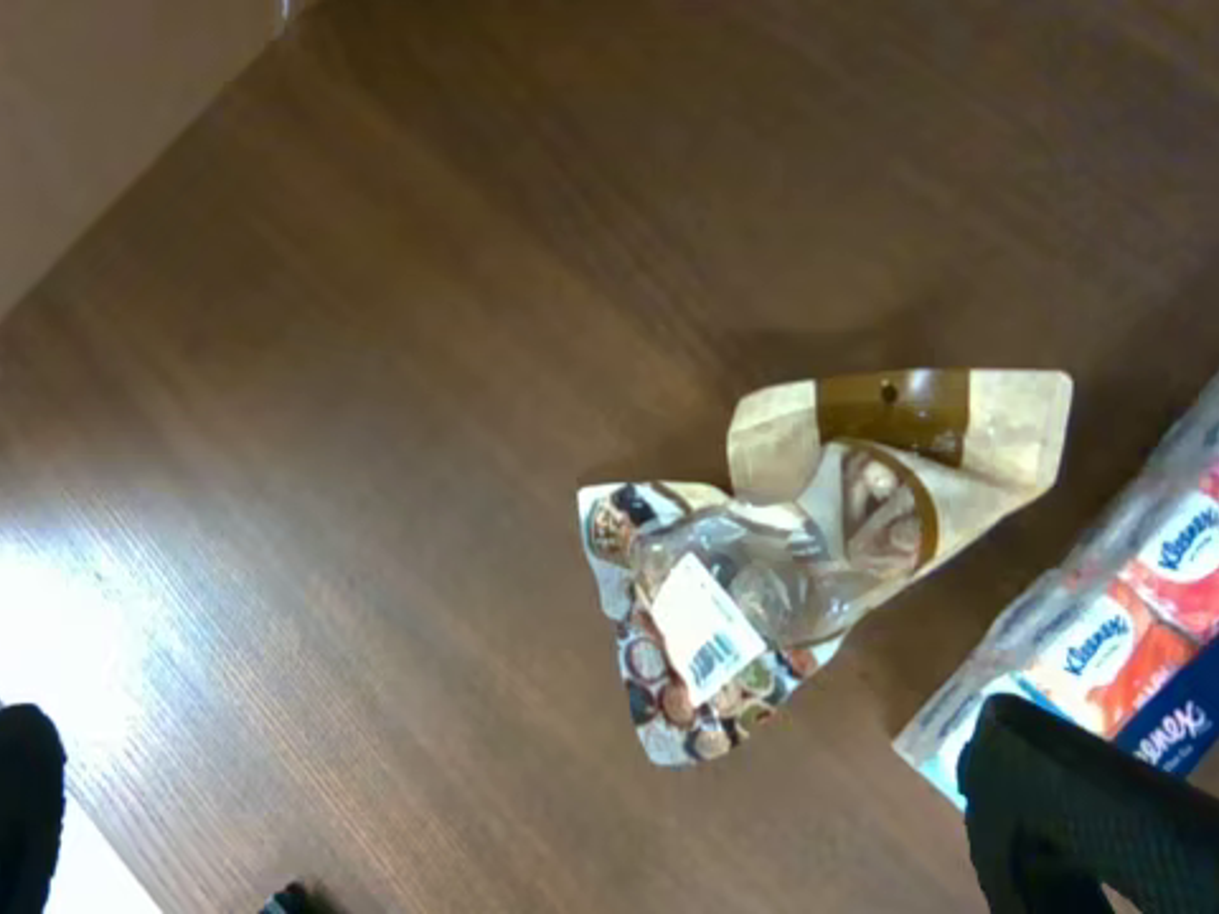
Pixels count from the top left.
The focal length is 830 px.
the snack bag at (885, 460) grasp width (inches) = 4.2
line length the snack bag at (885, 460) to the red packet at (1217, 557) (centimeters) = 12.5
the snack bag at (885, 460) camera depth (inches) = 13.8
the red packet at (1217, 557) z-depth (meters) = 0.312
